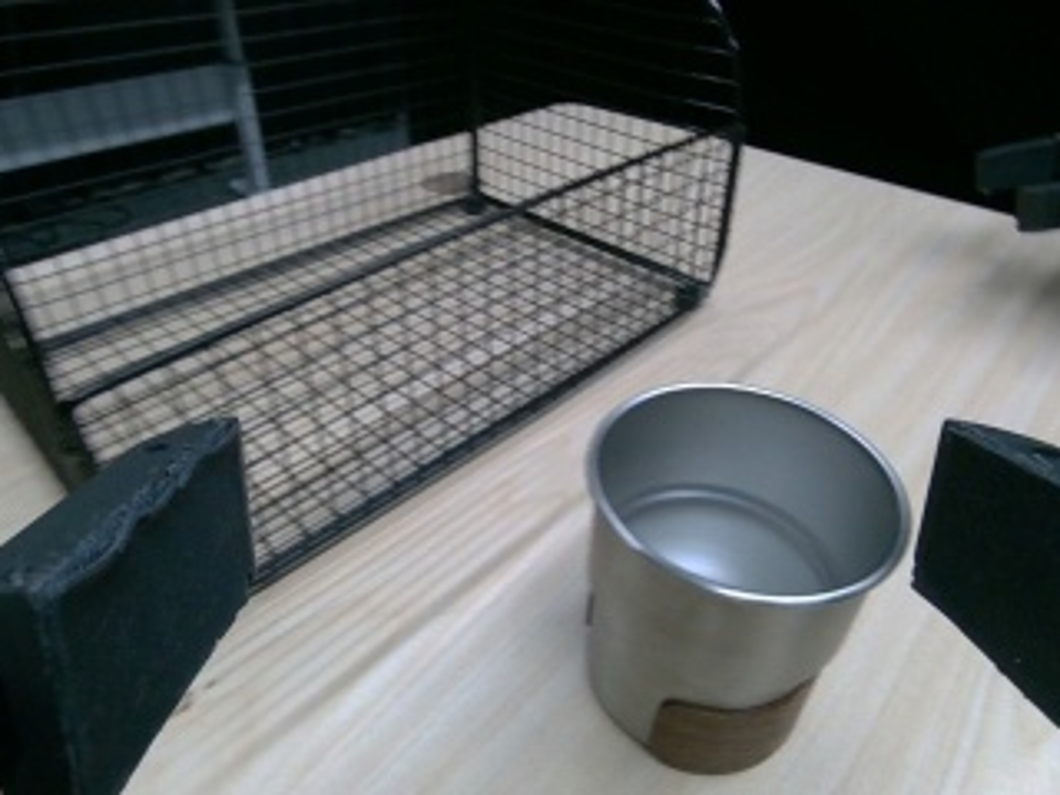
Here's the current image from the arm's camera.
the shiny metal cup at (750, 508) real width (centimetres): 6.6
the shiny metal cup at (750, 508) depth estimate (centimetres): 22.9
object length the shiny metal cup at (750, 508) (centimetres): 10.5
